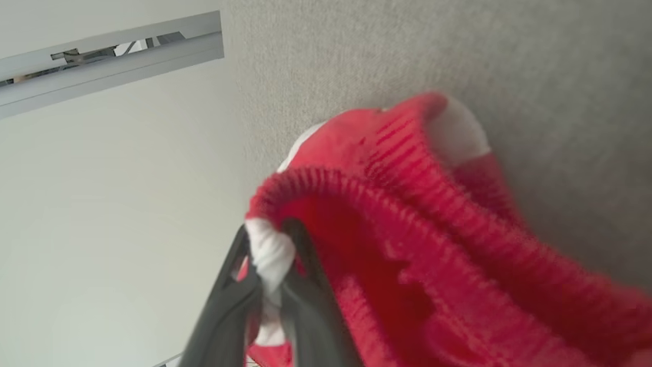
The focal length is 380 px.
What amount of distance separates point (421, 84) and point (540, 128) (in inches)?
1.82

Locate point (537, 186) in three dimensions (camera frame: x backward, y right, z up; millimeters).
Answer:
(-114, 57, -1)

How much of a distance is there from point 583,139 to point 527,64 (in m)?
0.023

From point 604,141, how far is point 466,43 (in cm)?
4.6

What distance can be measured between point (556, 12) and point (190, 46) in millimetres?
528

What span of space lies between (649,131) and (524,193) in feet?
0.116

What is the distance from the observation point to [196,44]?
53.1 cm

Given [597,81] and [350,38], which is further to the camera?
[350,38]

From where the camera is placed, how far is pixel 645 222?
0.093m

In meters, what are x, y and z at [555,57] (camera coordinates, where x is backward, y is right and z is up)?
(-0.099, 0.055, 0.031)

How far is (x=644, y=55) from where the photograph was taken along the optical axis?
8.4cm

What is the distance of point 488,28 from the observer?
4.40 inches

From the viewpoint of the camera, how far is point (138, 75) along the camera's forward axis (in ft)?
1.647

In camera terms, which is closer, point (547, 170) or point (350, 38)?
point (547, 170)

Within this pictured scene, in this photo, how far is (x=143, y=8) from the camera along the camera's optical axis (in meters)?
0.458

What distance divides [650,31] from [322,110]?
0.153 m

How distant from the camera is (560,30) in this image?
96 millimetres

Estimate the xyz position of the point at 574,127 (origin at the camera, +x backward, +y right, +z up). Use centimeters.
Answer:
(-10.0, 6.0, 1.4)

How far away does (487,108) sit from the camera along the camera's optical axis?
12.0cm

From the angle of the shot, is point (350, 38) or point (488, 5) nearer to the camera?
point (488, 5)

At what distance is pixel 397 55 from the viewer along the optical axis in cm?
15.0
